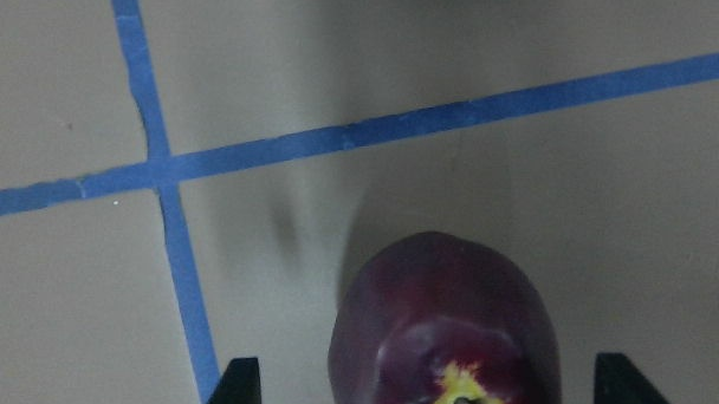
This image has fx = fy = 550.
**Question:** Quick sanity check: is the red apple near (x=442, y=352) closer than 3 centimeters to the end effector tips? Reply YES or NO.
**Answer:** YES.

